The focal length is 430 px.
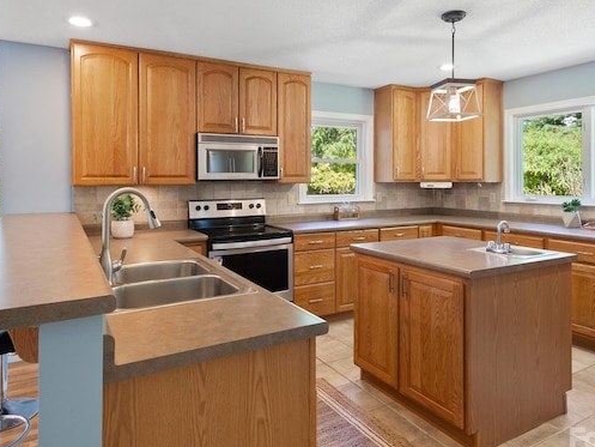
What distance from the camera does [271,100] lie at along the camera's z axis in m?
3.97

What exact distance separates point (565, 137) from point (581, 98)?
41 cm

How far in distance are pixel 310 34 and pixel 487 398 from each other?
101 inches

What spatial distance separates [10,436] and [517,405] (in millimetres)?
2630

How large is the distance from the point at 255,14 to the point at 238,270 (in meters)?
1.92

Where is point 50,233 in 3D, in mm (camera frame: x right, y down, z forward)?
(-1134, 42, 2018)

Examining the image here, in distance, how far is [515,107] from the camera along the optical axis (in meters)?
4.42

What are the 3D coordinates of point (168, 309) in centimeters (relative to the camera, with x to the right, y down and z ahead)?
(-40, 27, 135)

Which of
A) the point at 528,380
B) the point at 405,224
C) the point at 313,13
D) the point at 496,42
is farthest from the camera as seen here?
the point at 405,224

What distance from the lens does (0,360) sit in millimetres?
2400

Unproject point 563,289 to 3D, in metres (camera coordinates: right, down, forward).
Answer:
(1.47, 0.36, 2.34)

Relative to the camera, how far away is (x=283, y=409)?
114 centimetres

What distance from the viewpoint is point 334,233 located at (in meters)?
4.02

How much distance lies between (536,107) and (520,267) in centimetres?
283

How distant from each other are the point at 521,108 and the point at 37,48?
14.5ft

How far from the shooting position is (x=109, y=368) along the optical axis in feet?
3.09

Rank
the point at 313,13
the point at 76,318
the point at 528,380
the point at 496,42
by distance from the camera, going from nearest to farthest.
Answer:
the point at 76,318 → the point at 528,380 → the point at 313,13 → the point at 496,42

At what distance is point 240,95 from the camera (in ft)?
12.5

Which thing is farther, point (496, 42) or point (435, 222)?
point (435, 222)

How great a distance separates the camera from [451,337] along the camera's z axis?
2.10 m

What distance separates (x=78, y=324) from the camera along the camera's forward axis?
833 mm

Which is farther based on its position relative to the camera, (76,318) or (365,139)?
(365,139)
